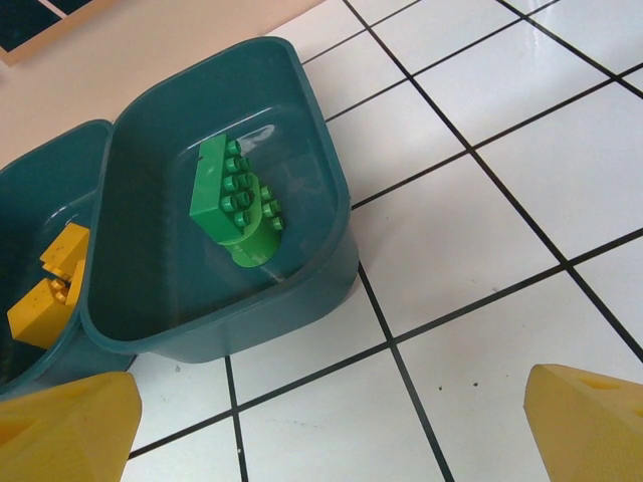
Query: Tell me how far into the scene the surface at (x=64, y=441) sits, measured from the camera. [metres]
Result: 0.069 m.
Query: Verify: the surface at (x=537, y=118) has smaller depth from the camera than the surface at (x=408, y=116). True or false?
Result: true
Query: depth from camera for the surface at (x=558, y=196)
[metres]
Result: 0.226 m.
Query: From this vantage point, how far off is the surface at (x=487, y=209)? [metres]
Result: Around 0.238 m.
